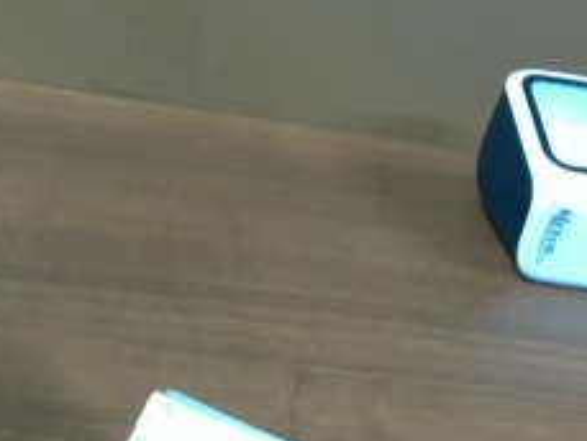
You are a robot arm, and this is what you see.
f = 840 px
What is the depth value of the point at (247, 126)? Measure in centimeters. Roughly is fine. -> about 61 cm
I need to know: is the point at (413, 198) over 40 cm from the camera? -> yes
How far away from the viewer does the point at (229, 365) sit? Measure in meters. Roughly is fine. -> about 0.39 m
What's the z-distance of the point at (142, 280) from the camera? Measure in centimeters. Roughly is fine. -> about 42 cm
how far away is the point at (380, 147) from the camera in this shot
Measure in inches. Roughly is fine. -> about 25 in
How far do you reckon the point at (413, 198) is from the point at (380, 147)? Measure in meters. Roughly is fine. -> about 0.07 m
